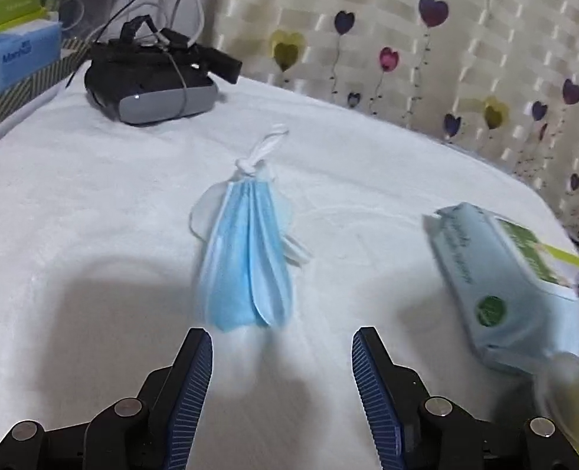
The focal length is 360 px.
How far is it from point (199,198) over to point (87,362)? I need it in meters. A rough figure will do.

0.16

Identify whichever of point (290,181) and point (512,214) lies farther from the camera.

point (512,214)

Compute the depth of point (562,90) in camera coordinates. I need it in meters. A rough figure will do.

0.66

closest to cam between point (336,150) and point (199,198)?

point (199,198)

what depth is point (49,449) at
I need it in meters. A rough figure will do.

0.06

